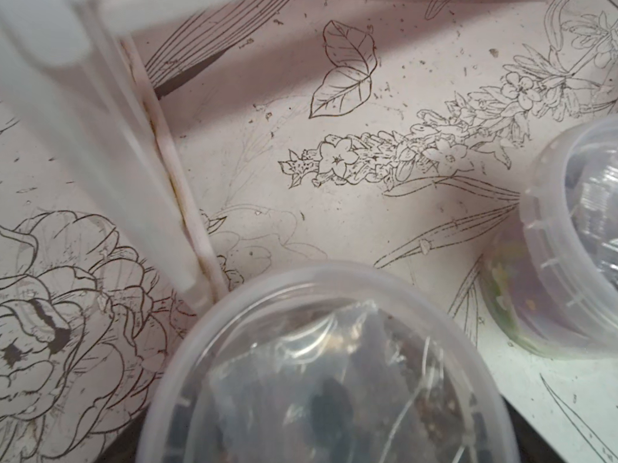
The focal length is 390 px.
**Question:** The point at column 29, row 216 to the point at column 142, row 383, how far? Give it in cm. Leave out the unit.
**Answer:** 8.3

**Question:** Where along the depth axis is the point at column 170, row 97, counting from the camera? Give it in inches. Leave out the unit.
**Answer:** 7.6

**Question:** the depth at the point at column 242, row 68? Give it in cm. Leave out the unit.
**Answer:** 20.0

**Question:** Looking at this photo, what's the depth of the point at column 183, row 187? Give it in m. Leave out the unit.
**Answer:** 0.175

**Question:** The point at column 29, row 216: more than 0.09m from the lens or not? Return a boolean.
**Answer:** True

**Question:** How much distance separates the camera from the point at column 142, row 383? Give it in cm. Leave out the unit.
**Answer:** 14.9

